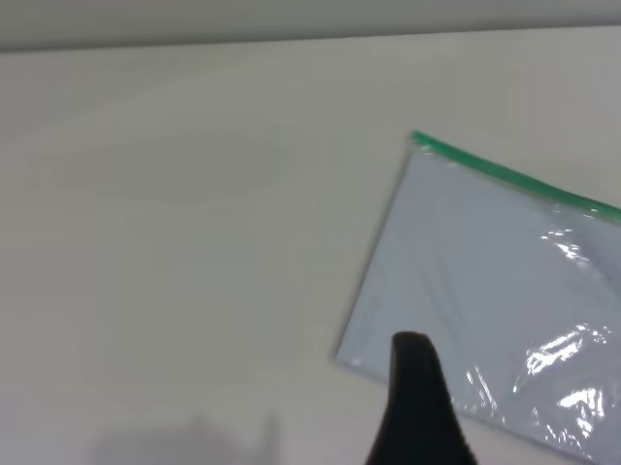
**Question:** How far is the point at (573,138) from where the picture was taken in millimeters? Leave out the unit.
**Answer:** 601

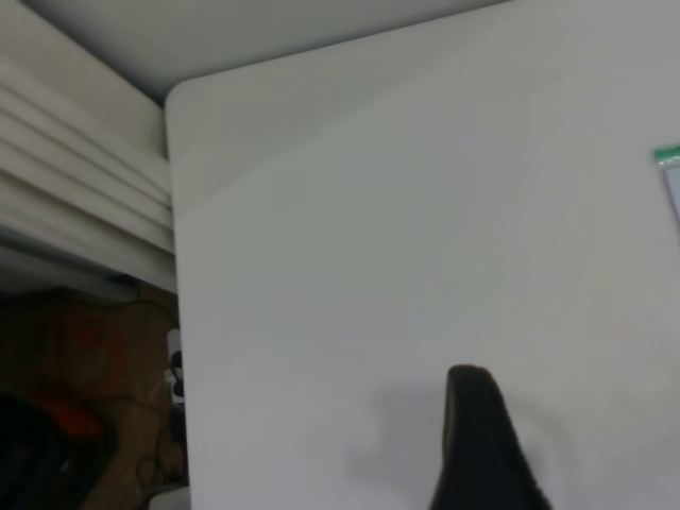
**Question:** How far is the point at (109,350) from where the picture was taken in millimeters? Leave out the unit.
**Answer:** 1590

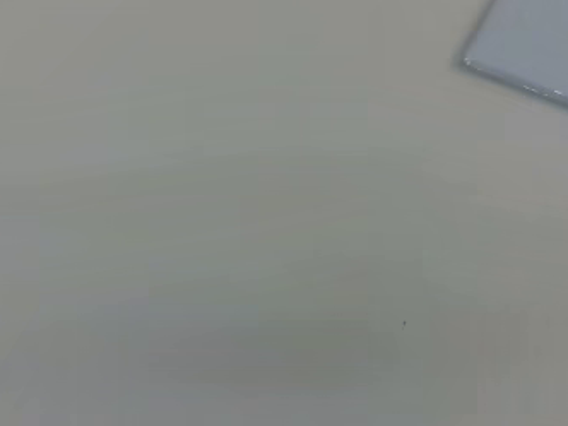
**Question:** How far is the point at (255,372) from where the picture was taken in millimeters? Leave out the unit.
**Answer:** 485

